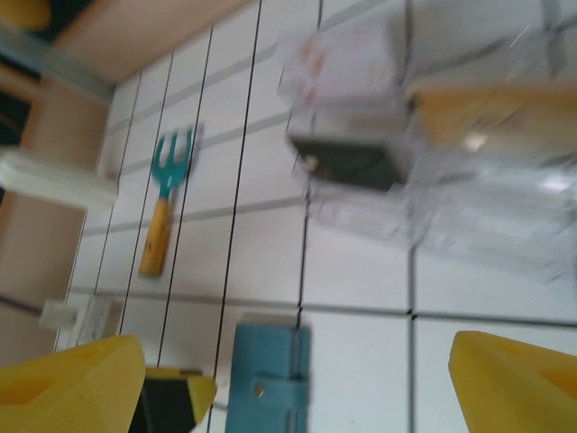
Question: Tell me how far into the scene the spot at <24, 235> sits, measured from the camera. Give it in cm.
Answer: 63.1 centimeters

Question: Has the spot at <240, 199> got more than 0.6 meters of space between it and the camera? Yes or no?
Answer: no

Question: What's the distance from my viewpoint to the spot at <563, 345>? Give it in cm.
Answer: 20.0 centimeters

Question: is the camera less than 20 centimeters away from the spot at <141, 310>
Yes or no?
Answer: no

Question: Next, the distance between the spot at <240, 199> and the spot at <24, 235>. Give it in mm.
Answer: 481 millimeters

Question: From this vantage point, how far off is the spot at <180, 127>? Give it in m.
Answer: 0.520 meters

